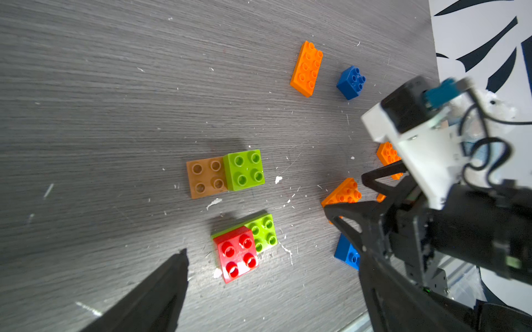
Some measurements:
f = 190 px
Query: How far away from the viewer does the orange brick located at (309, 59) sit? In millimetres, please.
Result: Around 243 millimetres.
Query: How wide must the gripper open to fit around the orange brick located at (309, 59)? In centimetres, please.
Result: Best guess: 3.2 centimetres.
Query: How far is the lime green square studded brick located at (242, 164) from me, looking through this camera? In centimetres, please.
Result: It's roughly 16.5 centimetres from the lens.
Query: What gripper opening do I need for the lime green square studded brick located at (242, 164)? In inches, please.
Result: About 1.4 inches across.
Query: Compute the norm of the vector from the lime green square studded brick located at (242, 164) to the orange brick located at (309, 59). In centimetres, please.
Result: Close to 16.7 centimetres.
